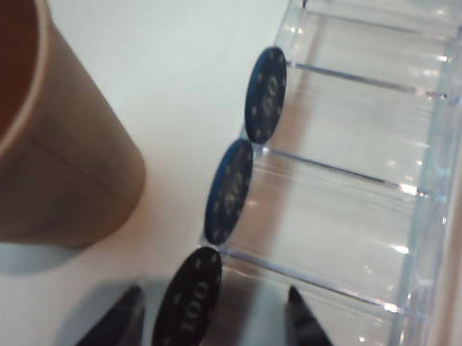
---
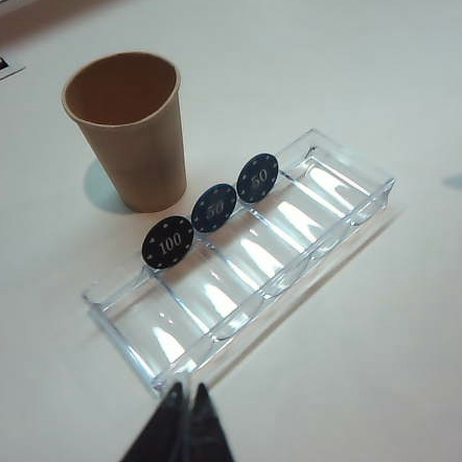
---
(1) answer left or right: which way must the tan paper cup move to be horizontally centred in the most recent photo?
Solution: right
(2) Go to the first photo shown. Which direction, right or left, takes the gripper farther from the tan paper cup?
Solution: right
